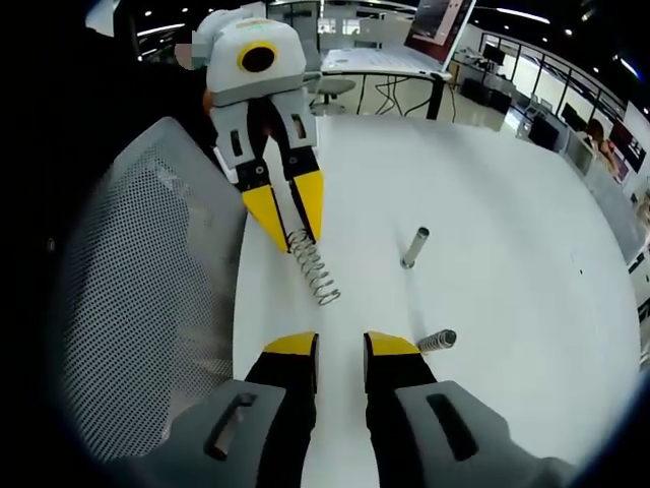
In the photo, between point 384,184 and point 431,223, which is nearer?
point 431,223

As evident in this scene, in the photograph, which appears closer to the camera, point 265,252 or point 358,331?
point 358,331

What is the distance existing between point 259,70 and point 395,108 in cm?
270.1

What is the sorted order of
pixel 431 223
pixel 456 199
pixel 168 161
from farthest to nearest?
pixel 456 199, pixel 431 223, pixel 168 161

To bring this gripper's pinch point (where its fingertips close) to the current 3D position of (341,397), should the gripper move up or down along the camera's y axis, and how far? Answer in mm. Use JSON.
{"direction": "down", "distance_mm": 77}

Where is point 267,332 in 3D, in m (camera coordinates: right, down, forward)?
(-0.064, 0.090, 0.189)

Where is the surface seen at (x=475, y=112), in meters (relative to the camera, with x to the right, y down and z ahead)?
(2.672, -2.398, 2.847)

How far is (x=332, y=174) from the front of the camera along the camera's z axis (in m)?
0.323

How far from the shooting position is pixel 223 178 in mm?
252

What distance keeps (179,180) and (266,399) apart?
0.238 metres

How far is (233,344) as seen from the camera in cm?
18.0

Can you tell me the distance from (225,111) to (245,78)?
3.3 cm

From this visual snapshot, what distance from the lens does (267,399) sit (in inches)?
2.06

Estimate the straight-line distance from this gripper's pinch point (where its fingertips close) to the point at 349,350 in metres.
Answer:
0.068

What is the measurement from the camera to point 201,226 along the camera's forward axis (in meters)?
0.218

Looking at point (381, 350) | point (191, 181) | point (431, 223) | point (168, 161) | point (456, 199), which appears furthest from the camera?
point (456, 199)

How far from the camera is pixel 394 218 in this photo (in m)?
0.270

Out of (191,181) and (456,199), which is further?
(456,199)

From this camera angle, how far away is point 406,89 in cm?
282.9

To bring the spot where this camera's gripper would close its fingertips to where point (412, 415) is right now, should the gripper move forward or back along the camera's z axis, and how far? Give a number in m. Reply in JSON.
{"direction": "back", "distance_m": 0.084}

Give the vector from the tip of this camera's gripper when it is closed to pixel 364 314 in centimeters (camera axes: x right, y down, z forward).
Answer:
(2.6, 1.1, 7.4)

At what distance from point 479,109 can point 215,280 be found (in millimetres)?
5033

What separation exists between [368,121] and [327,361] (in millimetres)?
478

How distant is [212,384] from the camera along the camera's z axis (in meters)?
0.157

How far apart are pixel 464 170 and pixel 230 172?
395 mm

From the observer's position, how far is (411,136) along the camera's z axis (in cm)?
40.6

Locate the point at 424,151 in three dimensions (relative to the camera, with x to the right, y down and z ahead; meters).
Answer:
(0.177, -0.172, 0.370)
